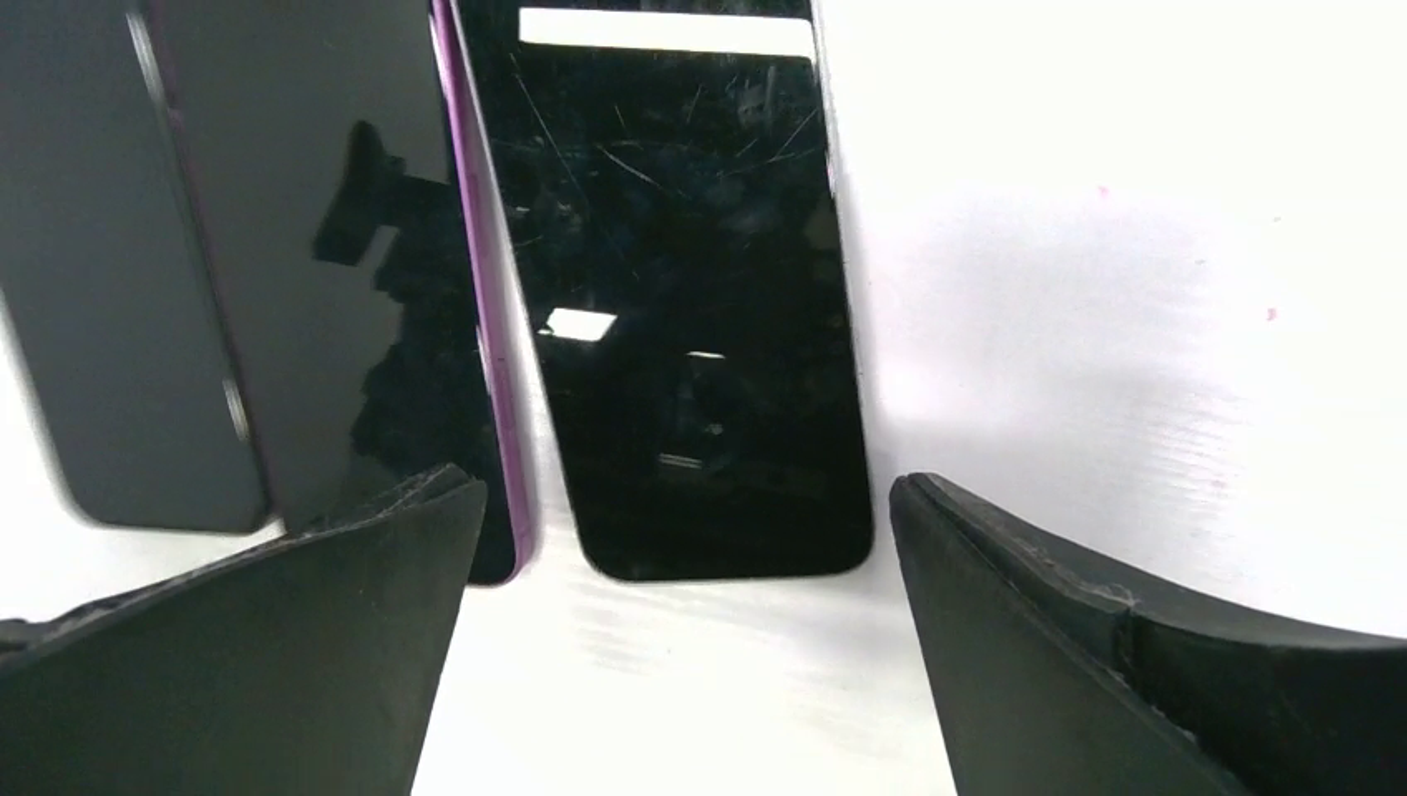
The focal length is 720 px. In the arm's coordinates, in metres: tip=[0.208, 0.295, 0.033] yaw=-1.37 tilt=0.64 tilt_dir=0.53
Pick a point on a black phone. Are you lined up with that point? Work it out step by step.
Black phone: at (652, 100)
Spot straight below the gripper: (701, 459)
Error right in the image: about -0.011 m
Error up in the image: about 0.077 m
Image right, in the arm's axes = (cos(yaw), sin(yaw)) = (cos(-1.37), sin(-1.37)) = (0.199, -0.980)
Image up, in the arm's axes = (-sin(yaw), cos(yaw)) = (0.980, 0.199)
Move = error right * image right + error up * image up = -0.011 * (0.199, -0.980) + 0.077 * (0.980, 0.199) = (0.073, 0.026) m
Goal = tip + move = (0.208, 0.295) + (0.073, 0.026) = (0.281, 0.321) m
Length of the move = sqrt(0.073^2 + 0.026^2) = 0.077 m
Lined up (within 0.02 m)? 0.077 >= 0.02, so no
